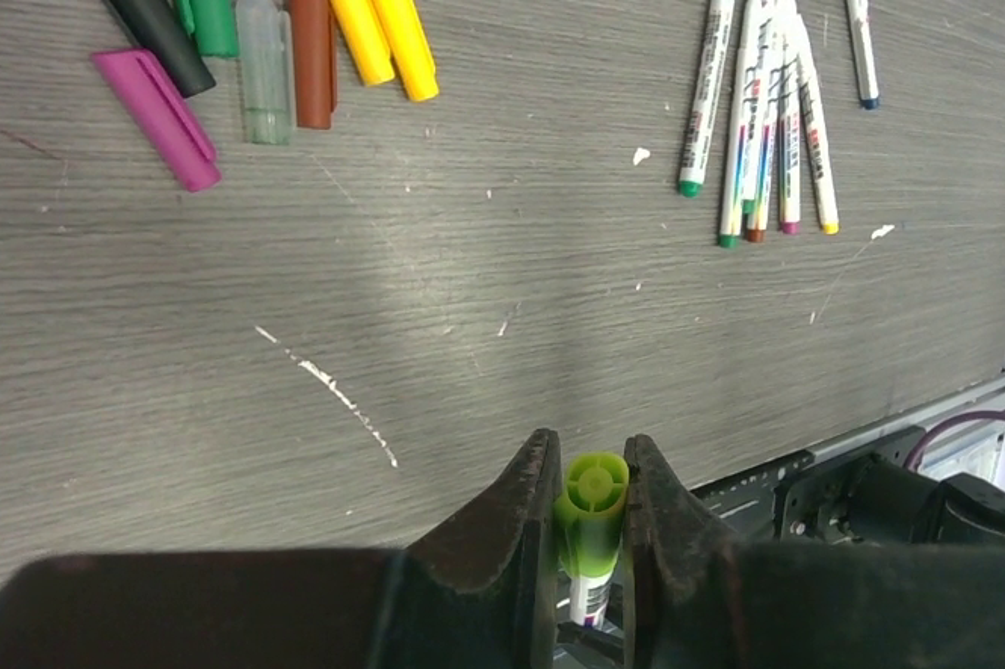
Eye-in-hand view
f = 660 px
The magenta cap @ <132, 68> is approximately 1.4 cm in width.
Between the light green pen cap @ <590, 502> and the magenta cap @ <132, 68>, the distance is 17.6 cm.
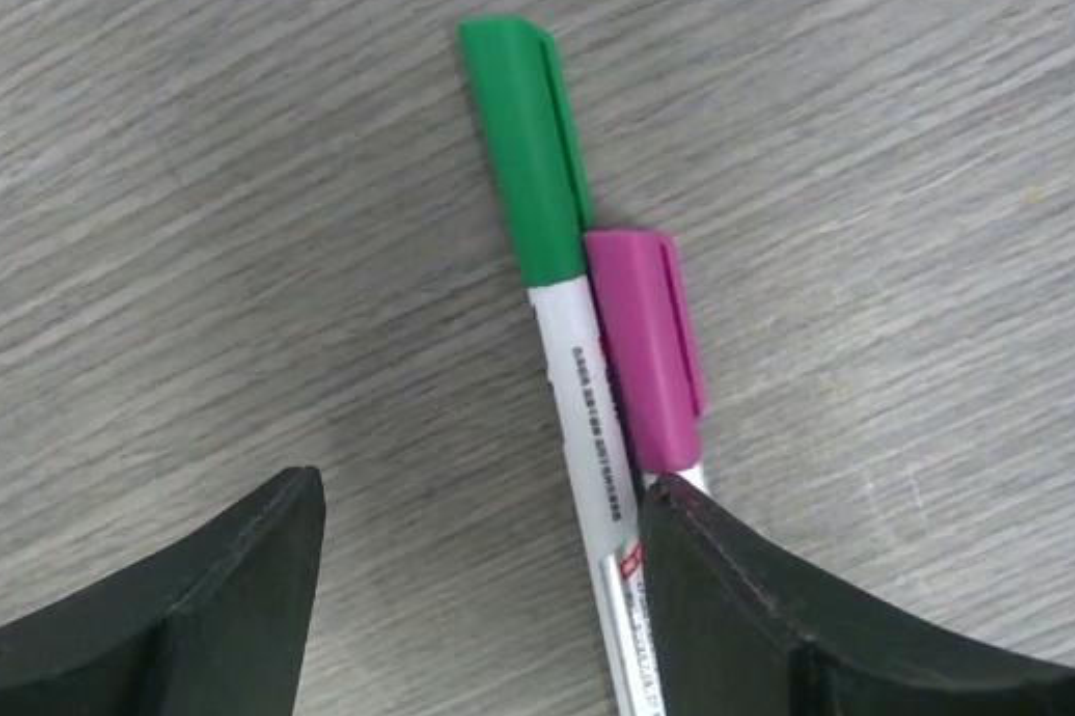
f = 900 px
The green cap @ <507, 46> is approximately 1.4 cm in width.
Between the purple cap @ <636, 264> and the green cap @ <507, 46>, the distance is 3.9 cm.
